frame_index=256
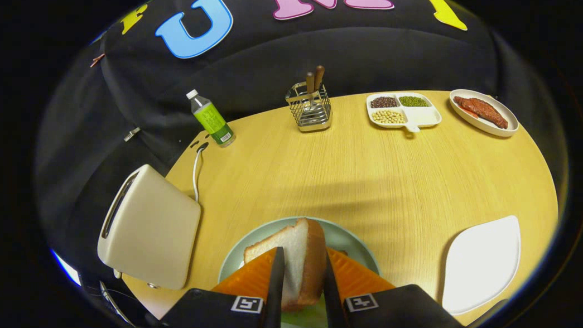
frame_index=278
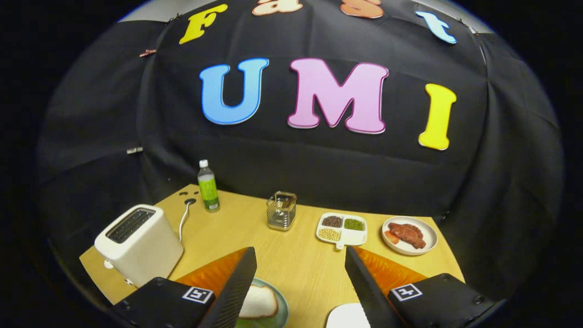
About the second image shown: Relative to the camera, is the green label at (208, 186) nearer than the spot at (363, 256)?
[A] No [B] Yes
[A] No
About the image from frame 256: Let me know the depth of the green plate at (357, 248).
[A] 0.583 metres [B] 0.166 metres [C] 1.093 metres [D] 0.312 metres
[B] 0.166 metres
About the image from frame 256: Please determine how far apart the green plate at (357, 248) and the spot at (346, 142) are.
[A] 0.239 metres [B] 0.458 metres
[A] 0.239 metres
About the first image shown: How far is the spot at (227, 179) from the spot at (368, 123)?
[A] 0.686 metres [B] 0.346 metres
[B] 0.346 metres
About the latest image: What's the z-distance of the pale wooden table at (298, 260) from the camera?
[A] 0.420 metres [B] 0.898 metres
[A] 0.420 metres
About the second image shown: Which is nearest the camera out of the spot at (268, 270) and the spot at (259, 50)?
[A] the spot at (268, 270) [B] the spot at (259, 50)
[A] the spot at (268, 270)
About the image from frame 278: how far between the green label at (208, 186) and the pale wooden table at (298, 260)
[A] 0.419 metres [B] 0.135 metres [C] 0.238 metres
[A] 0.419 metres
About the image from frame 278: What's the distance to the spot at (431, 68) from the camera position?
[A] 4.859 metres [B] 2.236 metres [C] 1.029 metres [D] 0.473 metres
[D] 0.473 metres
